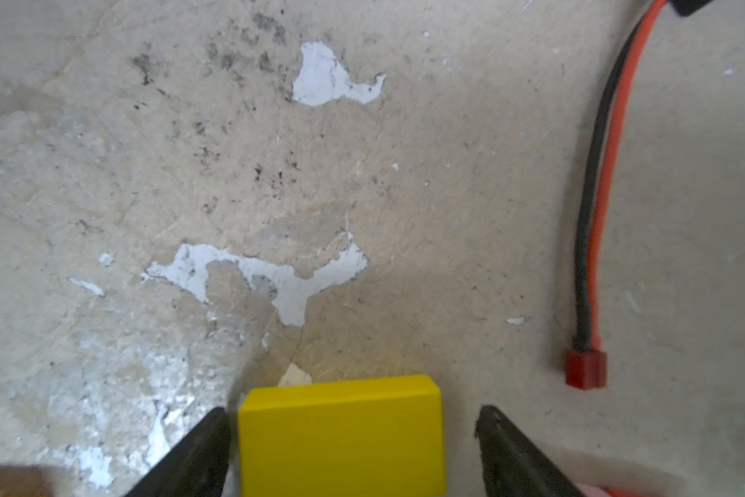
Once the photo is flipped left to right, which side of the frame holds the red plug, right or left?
left
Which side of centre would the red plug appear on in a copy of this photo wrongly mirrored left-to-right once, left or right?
left
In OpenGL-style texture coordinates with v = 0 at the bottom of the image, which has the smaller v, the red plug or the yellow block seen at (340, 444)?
the yellow block
